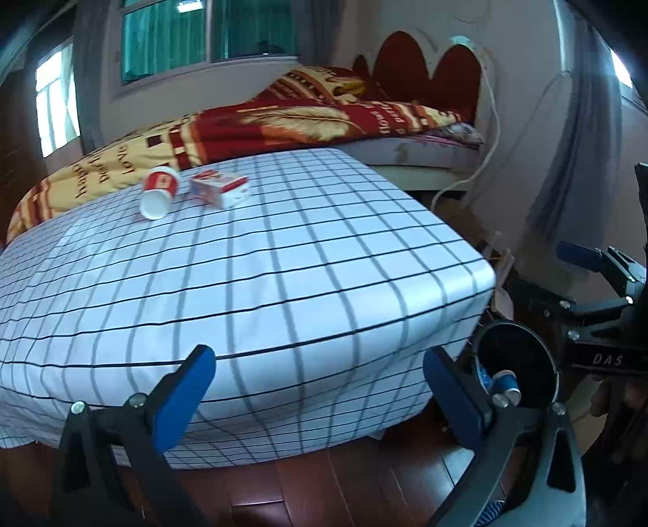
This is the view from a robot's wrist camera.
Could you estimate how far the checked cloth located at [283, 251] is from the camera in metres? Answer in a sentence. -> That's 0.248 metres.
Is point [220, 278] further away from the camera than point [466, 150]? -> No
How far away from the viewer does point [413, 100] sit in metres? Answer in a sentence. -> Point [413, 100] sits about 1.012 metres away.
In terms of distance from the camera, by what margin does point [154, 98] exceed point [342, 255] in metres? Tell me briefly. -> 1.029 metres farther.
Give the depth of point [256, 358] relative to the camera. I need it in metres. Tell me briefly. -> Looks like 0.165 metres.
